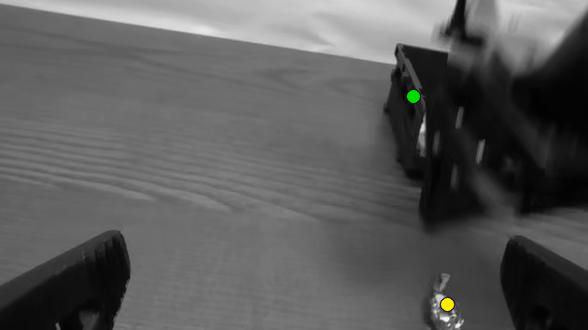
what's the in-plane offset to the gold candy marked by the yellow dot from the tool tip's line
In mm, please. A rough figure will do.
88 to the right / 157 down

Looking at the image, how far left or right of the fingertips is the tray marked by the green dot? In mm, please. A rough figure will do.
87 to the right

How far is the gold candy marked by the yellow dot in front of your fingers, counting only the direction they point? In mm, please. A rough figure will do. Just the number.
112

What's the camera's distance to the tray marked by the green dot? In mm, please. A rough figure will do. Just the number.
386

